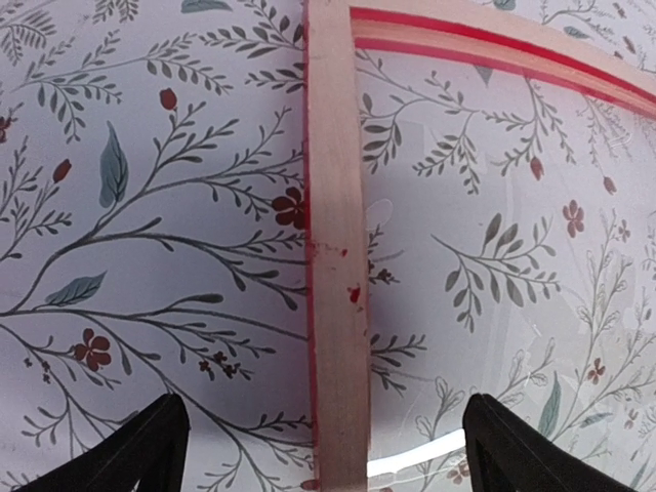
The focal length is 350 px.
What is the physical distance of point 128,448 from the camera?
0.061 m

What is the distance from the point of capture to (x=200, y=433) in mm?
106

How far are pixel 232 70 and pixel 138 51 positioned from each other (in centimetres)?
4.2

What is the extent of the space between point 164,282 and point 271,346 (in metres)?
0.042

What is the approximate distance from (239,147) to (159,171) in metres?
0.030

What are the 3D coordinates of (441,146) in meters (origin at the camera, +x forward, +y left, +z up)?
(0.127, -0.045, 0.037)

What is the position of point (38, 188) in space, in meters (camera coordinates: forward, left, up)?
(0.104, 0.112, 0.021)

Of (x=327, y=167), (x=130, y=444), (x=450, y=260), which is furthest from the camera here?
(x=450, y=260)

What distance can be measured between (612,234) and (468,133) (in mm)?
99

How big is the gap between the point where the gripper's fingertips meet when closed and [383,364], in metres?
0.032

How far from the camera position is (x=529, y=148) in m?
0.134

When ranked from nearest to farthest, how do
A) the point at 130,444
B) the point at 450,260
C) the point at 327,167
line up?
the point at 130,444
the point at 327,167
the point at 450,260

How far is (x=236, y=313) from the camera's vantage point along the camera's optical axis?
11.2 cm

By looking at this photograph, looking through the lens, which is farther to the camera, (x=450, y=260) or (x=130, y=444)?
(x=450, y=260)

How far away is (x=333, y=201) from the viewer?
10.1cm

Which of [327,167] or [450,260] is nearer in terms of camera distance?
[327,167]

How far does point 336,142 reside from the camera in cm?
10.5

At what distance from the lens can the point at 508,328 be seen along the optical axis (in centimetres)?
12.5

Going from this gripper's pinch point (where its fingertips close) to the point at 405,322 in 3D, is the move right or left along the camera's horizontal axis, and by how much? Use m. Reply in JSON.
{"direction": "right", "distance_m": 0.028}

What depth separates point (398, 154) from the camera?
124 millimetres

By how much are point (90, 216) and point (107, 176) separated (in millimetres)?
16

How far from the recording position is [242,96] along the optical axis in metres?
0.118

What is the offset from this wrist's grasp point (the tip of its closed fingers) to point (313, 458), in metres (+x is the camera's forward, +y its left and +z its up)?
(0.017, 0.005, -0.027)

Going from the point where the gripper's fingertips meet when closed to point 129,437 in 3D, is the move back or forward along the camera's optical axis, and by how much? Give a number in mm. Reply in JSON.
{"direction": "back", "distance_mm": 28}

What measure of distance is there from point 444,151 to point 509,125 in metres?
0.039

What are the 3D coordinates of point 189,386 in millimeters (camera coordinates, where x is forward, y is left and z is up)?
(107, 47, -50)

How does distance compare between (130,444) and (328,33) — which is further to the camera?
(328,33)
